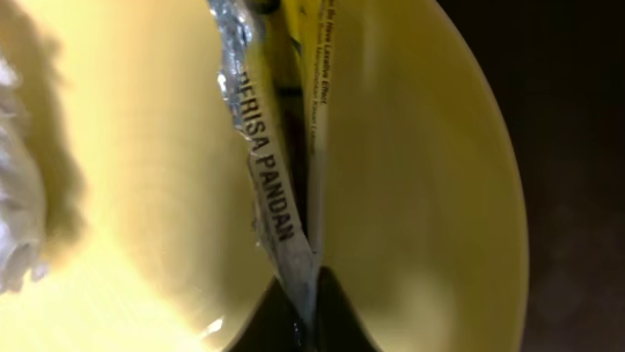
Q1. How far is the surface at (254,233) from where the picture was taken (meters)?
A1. About 0.109 m.

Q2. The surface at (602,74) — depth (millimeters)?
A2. About 103 mm.

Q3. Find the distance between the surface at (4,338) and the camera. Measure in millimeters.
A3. That's 110 mm.

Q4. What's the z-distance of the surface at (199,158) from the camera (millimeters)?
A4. Maybe 105 mm.

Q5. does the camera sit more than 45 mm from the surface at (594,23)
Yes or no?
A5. yes

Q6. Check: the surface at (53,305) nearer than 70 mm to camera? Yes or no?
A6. no

